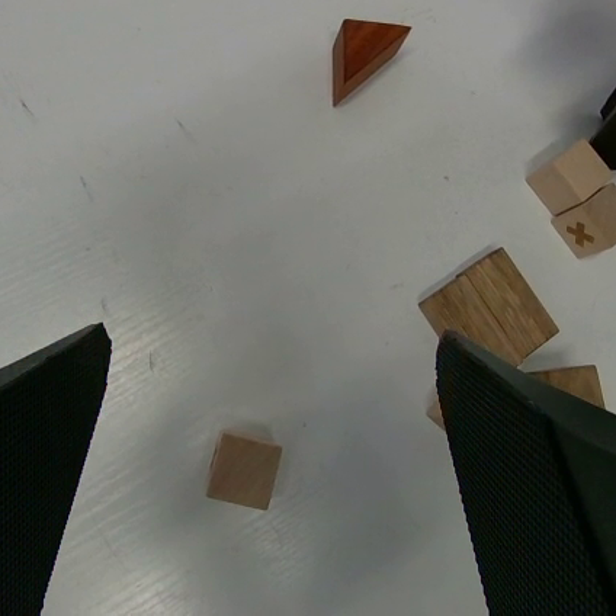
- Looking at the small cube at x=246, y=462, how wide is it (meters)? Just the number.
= 0.031
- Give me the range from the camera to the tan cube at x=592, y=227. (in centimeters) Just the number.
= 33.0
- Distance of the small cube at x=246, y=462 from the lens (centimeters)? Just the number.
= 27.0
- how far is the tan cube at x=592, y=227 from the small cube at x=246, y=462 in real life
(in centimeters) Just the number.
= 23.7
